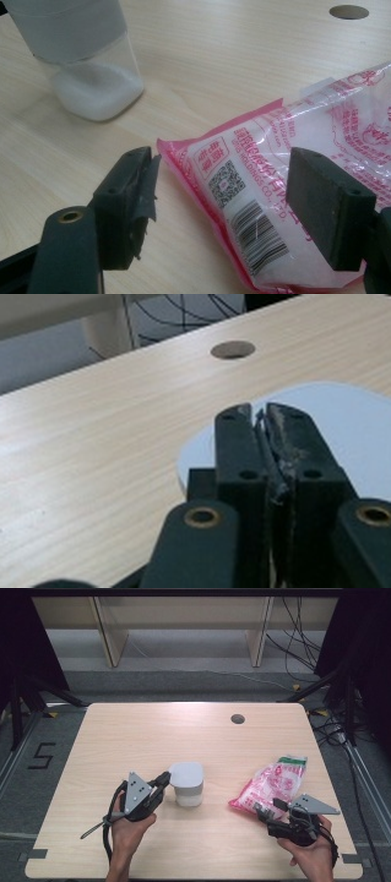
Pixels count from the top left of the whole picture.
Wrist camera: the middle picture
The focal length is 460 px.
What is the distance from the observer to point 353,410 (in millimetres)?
168

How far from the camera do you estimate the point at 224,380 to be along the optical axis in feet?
1.480

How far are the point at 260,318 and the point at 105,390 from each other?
24.1 centimetres

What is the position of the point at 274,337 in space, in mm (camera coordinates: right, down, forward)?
(93, -120, 527)

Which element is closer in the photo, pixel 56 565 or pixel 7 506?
pixel 56 565

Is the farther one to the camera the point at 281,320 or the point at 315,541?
the point at 281,320

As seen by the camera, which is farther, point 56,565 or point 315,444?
point 56,565

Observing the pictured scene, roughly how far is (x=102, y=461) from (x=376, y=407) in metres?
0.238

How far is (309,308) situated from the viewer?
0.598m

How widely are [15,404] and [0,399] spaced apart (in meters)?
0.023

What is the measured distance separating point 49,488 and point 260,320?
355 mm

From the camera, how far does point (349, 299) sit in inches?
24.24

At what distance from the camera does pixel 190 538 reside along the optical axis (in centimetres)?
6.8

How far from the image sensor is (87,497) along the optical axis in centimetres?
32.5

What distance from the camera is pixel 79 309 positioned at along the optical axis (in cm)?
165.6

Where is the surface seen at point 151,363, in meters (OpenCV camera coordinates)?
(-0.047, -0.085, 0.500)

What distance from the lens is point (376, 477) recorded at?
0.138m
